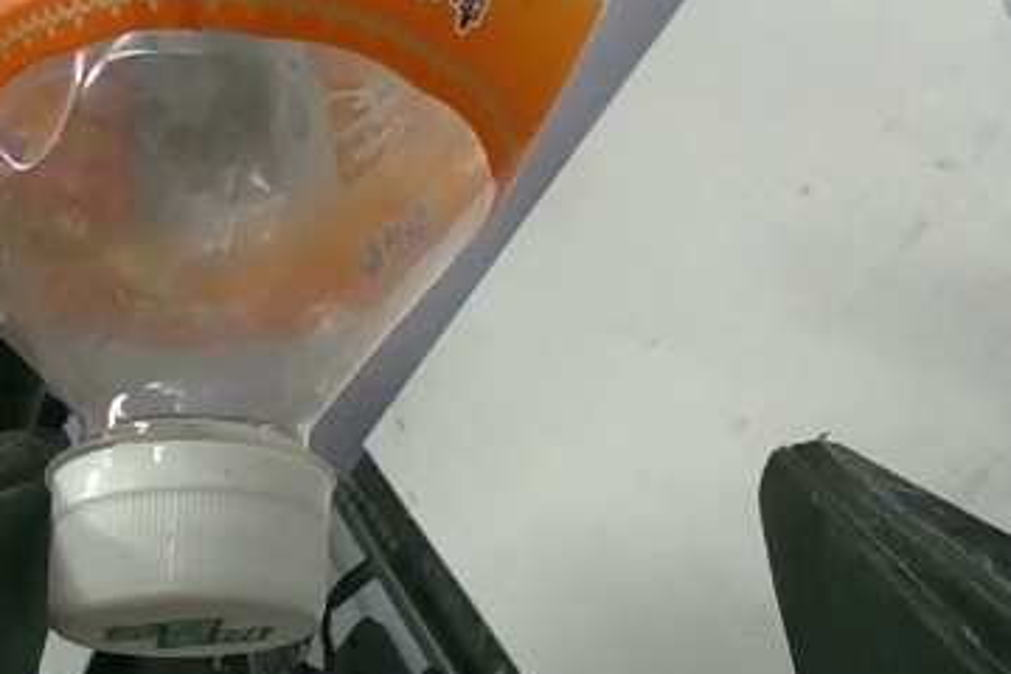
> Test: the white bottle cap at (189, 509) width greater than 0.012 metres? Write 1 for yes and 0 for no.
1
> the depth at the white bottle cap at (189, 509)? Reply in plain English.
About 0.122 metres.
